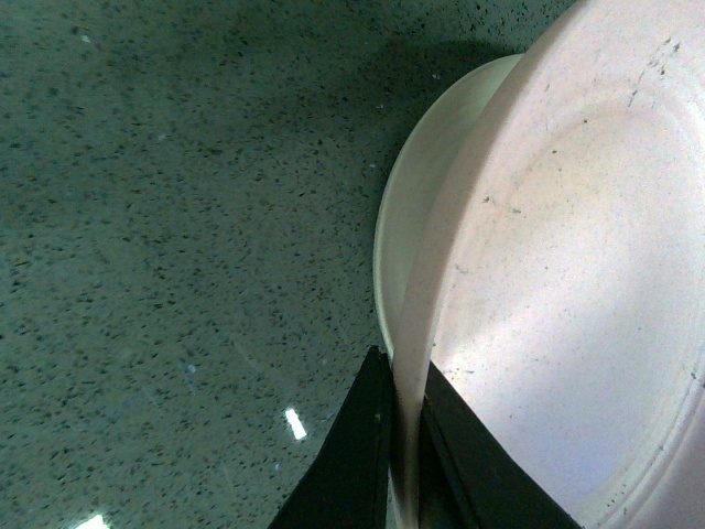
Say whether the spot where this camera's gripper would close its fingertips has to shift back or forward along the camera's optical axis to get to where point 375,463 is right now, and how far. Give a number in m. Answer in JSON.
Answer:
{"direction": "back", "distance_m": 0.036}

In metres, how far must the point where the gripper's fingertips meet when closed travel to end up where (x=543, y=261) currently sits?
0.061

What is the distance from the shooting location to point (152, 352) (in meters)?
0.185

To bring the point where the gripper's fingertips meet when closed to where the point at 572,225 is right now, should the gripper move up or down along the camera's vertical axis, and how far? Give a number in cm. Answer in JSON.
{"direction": "up", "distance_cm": 3.5}

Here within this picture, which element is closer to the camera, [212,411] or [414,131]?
[212,411]

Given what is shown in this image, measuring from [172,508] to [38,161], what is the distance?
153 mm

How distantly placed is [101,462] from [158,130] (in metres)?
0.139

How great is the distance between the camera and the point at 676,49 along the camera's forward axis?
0.124 meters

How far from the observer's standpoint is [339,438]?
71mm

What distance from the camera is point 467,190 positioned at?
2.97 inches

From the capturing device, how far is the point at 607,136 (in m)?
0.132

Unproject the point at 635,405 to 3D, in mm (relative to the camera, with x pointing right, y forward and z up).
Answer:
(111, 170, -52)

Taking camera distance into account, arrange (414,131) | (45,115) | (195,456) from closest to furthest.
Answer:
(45,115) < (195,456) < (414,131)

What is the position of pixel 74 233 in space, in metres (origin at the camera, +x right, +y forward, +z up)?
(-0.109, 0.171, 0.015)

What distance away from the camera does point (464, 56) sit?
0.248 m

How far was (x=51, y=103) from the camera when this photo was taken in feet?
0.545

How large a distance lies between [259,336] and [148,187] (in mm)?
80

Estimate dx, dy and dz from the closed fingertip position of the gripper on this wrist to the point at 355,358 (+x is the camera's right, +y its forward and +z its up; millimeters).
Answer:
(-7, 125, -24)

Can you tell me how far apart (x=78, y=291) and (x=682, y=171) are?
0.231 meters

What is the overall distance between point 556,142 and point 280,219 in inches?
4.90

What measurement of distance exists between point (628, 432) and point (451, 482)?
145 mm

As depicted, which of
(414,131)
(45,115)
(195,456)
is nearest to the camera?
(45,115)

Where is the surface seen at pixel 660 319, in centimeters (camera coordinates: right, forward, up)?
(12.0, 16.9, -1.9)

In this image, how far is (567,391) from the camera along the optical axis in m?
0.147

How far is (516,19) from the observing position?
0.265 m

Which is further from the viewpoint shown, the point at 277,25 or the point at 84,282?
the point at 277,25

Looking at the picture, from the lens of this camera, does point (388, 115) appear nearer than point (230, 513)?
No
